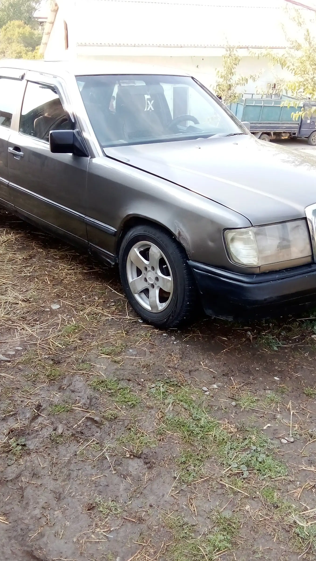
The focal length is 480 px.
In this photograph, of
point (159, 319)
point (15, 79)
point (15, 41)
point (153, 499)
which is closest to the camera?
point (153, 499)

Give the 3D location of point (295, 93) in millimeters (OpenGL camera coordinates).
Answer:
(2447, 3326, -8466)

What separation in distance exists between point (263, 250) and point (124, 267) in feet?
3.67

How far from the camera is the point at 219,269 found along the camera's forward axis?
2.80m

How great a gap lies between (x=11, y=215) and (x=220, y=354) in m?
3.69

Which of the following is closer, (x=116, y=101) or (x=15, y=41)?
(x=116, y=101)

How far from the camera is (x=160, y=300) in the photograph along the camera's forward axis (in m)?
3.38

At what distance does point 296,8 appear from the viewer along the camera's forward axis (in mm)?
8752

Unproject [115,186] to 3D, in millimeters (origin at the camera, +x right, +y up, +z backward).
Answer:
(-289, 647, -3308)

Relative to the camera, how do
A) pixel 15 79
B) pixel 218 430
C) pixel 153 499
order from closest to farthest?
1. pixel 153 499
2. pixel 218 430
3. pixel 15 79

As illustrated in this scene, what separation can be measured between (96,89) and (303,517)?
328 centimetres

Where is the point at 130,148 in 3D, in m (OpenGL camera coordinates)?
(-0.20, 0.97, -3.54)

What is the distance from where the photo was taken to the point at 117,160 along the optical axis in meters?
3.39

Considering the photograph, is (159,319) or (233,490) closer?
(233,490)

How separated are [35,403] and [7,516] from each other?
73cm

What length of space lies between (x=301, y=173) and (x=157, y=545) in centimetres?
242

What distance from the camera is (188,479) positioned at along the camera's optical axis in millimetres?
2194

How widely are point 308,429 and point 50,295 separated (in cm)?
222

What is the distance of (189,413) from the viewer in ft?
8.54

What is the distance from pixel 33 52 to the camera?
4702 centimetres

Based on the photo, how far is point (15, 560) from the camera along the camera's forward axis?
6.02ft

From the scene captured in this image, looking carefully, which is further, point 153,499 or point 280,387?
point 280,387

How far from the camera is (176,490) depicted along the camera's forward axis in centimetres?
214
